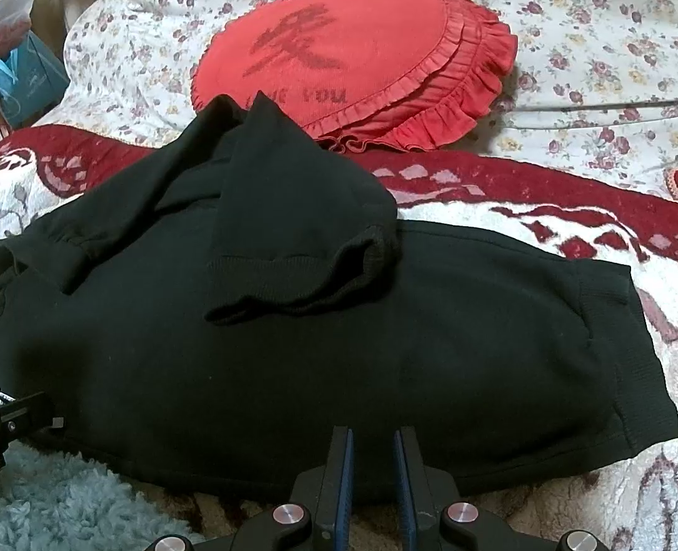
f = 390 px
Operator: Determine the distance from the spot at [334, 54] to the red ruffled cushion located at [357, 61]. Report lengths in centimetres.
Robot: 2.9
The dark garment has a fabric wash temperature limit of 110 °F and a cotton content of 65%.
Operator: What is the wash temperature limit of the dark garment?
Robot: 110 °F
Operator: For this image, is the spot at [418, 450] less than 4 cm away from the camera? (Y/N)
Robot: N.
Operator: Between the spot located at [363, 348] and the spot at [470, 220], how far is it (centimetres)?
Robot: 12.7
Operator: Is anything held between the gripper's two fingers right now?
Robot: No, nothing
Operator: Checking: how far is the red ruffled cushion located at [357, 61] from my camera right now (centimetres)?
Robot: 37.4
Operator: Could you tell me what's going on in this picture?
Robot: A gripper with open fingers is in front of a dark garment spread on patterned bedding, with a red ruffled cushion behind it.
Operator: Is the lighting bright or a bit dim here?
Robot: A bit dim
